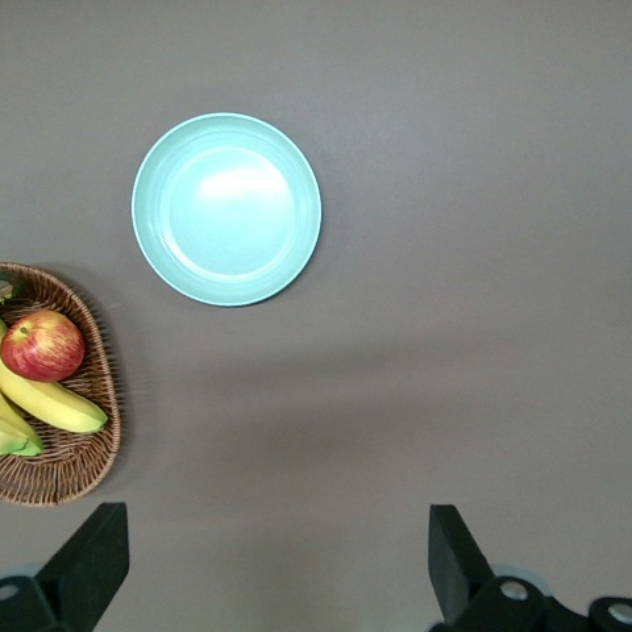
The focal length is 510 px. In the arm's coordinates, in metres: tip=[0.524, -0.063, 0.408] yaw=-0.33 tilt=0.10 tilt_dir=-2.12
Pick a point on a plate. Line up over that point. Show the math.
Plate: pixel (227, 213)
Where the gripper would land: (311, 307)
Gap right in the image ≈ -0.088 m
Gap up in the image ≈ 0.104 m
Image right, in the arm's axes = (cos(yaw), sin(yaw)) = (cos(-0.33), sin(-0.33)) = (0.946, -0.324)
Image up, in the arm's axes = (-sin(yaw), cos(yaw)) = (0.324, 0.946)
Move = gap right × image right + gap up × image up = -0.088 × (0.946, -0.324) + 0.104 × (0.324, 0.946) = (-0.050, 0.127) m
Target = tip + move = (0.524, -0.063) + (-0.050, 0.127) = (0.474, 0.064) m
Length of the move = √((-0.050)² + 0.127²) = 0.136 m
Lined up before the move (within 0.02 m)? 0.136 ≥ 0.02, so no
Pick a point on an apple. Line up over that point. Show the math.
Apple: pixel (42, 348)
Where the gripper would land: (311, 307)
Gap right in the image ≈ -0.269 m
Gap up in the image ≈ -0.026 m
Image right, in the arm's axes = (cos(yaw), sin(yaw)) = (cos(-0.33), sin(-0.33)) = (0.946, -0.324)
Image up, in the arm's axes = (-sin(yaw), cos(yaw)) = (0.324, 0.946)
Move = gap right × image right + gap up × image up = -0.269 × (0.946, -0.324) + (-0.026) × (0.324, 0.946) = (-0.263, 0.063) m
Target = tip + move = (0.524, -0.063) + (-0.263, 0.063) = (0.261, 0.000) m
Length of the move = √((-0.263)² + 0.063²) = 0.270 m
Lined up before the move (within 0.02 m)? 0.270 ≥ 0.02, so no
